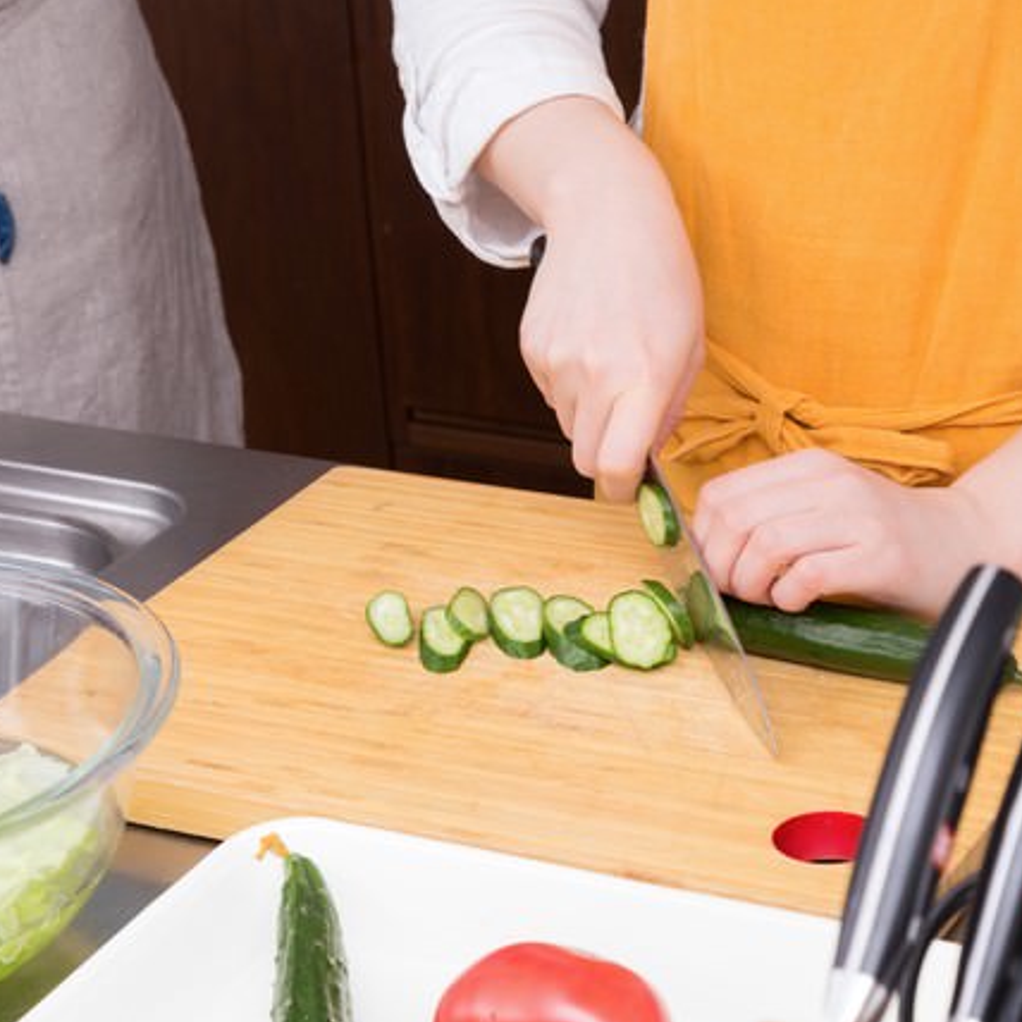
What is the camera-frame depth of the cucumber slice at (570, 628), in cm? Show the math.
Opposite edges: (575, 596), (575, 671)
True size across the view ~ 4.3 cm
Size in pixels = 671 - 596 = 75 px
Focal length ~ 2310 px
Distance from the camera = focal length * true size / size in pixels = 2310 * 4.3 / 75 = 132.4 cm
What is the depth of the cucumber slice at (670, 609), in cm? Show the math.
Opposite edges: (649, 579), (692, 647)
True size across the view ~ 4.7 cm
Size in pixels = sqrt((692 - 649)**2 + (647 - 579)**2) = 80 px
Distance from the camera = focal length * true size / size in pixels = 2310 * 4.7 / 80 = 135.7 cm
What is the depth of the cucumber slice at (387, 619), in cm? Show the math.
Opposite edges: (390, 591), (390, 648)
True size across the view ~ 3.3 cm
Size in pixels = 648 - 591 = 57 px
Distance from the camera = focal length * true size / size in pixels = 2310 * 3.3 / 57 = 133.7 cm
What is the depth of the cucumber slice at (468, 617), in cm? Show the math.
Opposite edges: (470, 587), (470, 641)
True size across the view ~ 3.2 cm
Size in pixels = 641 - 587 = 54 px
Distance from the camera = focal length * true size / size in pixels = 2310 * 3.2 / 54 = 136.9 cm
